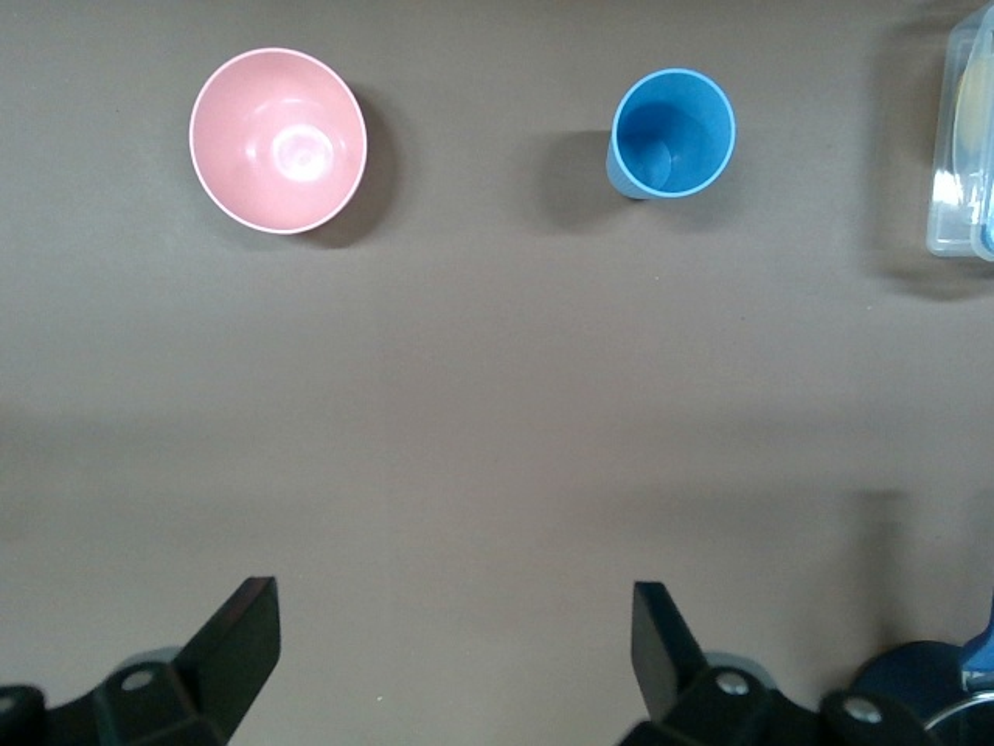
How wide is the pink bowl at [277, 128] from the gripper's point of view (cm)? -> 13.2
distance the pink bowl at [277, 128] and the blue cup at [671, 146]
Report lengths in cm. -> 32.3
